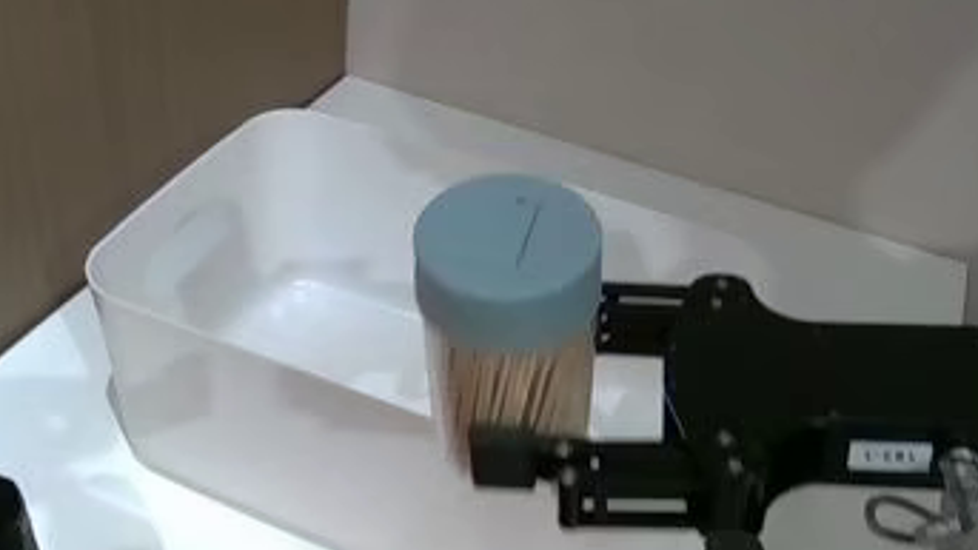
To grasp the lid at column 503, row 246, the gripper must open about 5 cm.
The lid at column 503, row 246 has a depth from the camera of 29 cm.
